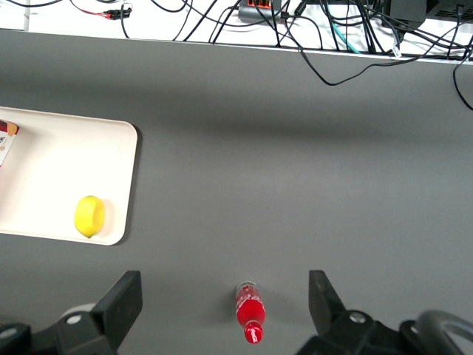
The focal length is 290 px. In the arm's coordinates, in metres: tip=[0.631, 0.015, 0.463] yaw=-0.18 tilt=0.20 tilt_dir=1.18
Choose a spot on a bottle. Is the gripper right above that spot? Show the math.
Bottle: at (250, 308)
Where the gripper would land: (228, 216)
Gap right in the picture ≈ 0.037 m
Gap up in the picture ≈ -0.147 m
Picture right, in the arm's axes = (cos(yaw), sin(yaw)) = (cos(-0.18), sin(-0.18)) = (0.984, -0.179)
Picture up, in the arm's axes = (-sin(yaw), cos(yaw)) = (0.179, 0.984)
Move = gap right × picture right + gap up × picture up = 0.037 × (0.984, -0.179) + (-0.147) × (0.179, 0.984) = (0.010, -0.151) m
Target = tip + move = (0.631, 0.015) + (0.010, -0.151) = (0.641, -0.136) m
Length of the move = √(0.010² + (-0.151)²) = 0.151 m
Lined up (within 0.02 m)? 0.151 ≥ 0.02, so no
